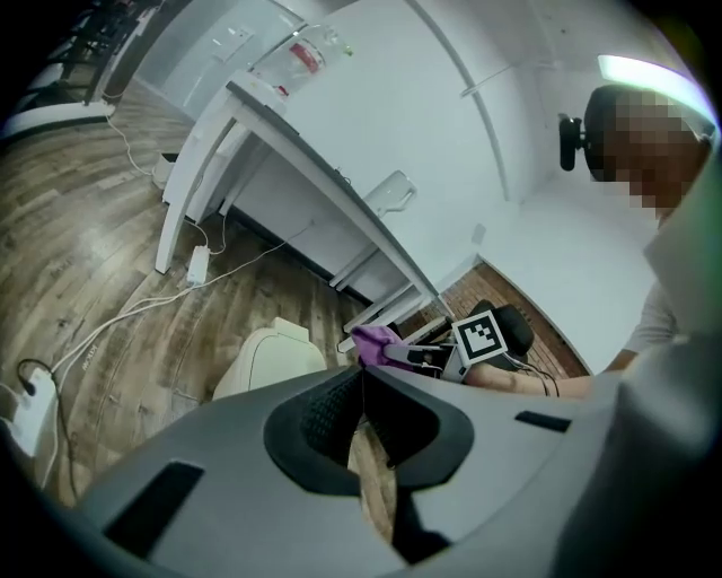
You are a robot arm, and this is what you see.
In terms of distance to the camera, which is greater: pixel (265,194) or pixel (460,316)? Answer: Pixel (460,316)
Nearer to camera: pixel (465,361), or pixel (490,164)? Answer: Pixel (465,361)
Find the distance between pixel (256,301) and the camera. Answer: 33.3 inches
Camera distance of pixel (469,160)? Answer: 46.8 inches
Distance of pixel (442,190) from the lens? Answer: 52.3 inches
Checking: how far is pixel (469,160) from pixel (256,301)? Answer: 78.3 inches
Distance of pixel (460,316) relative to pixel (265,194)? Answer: 83.6 inches
